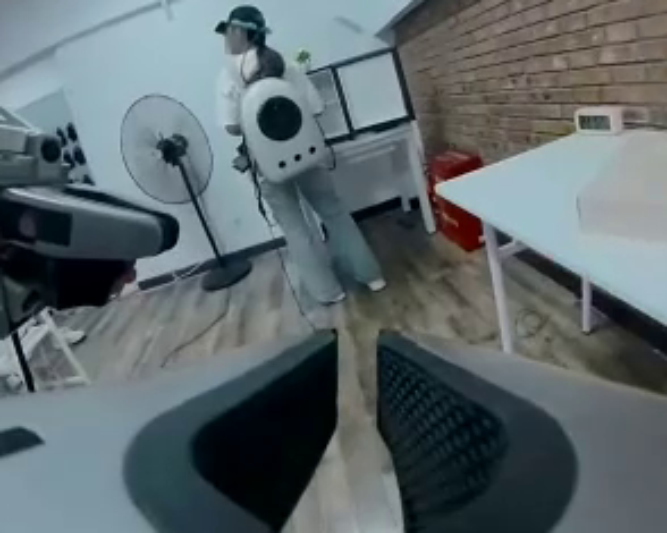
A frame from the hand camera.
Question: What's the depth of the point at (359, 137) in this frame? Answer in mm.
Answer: The point at (359, 137) sits 2041mm from the camera.

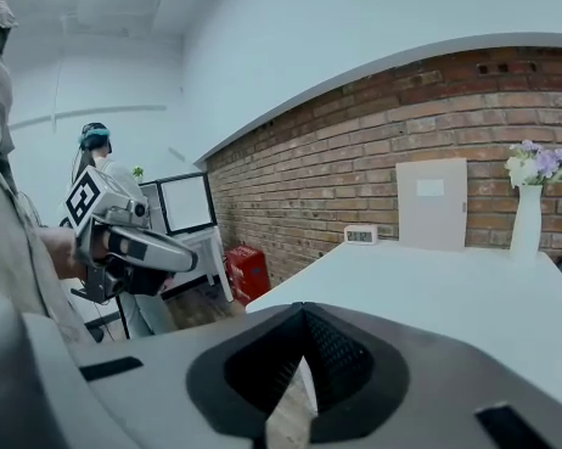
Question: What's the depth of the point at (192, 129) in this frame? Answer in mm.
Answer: The point at (192, 129) sits 1798mm from the camera.

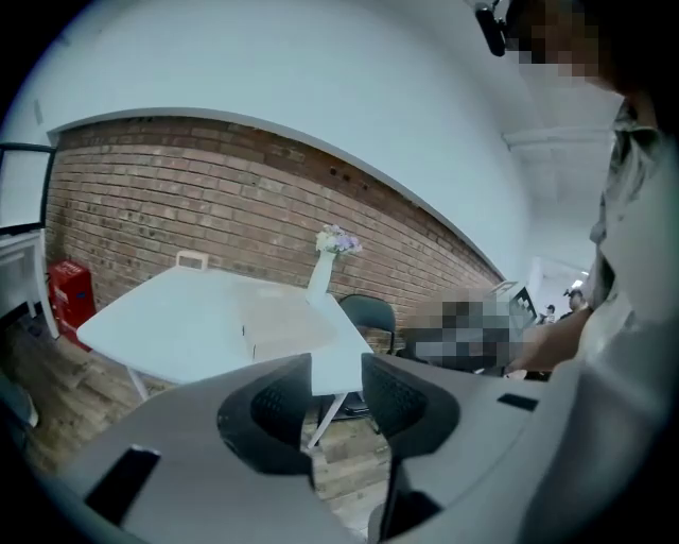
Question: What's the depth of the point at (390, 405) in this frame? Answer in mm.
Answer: The point at (390, 405) sits 78mm from the camera.

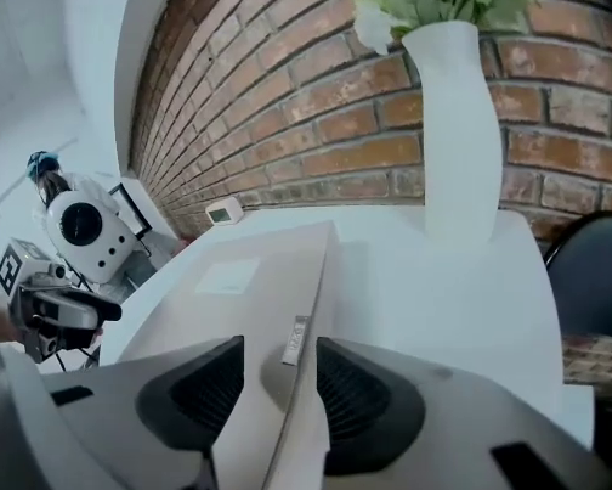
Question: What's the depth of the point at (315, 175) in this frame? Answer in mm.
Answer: The point at (315, 175) sits 398mm from the camera.

